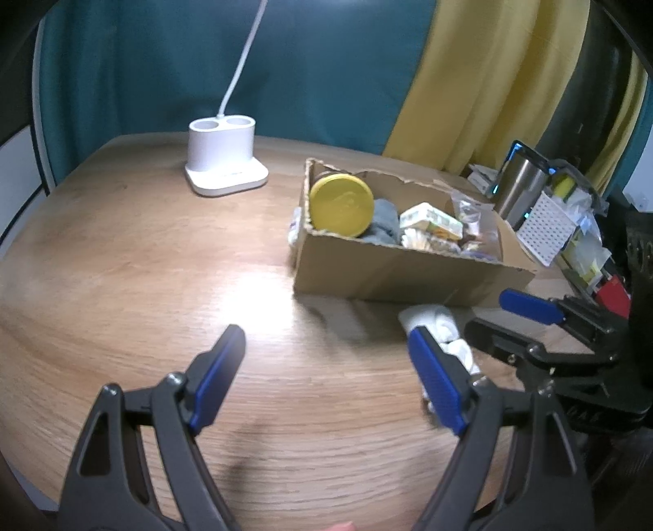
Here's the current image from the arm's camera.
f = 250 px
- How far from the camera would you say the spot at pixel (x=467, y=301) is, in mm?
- 226 millimeters
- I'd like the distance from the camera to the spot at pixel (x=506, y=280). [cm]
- 20.2 centimeters
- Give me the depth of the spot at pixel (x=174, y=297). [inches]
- 6.8 inches
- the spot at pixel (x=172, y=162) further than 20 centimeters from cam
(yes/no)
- yes
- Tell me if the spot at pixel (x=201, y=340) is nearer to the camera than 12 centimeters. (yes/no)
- no
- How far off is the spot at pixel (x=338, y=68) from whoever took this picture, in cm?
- 34.4 centimeters
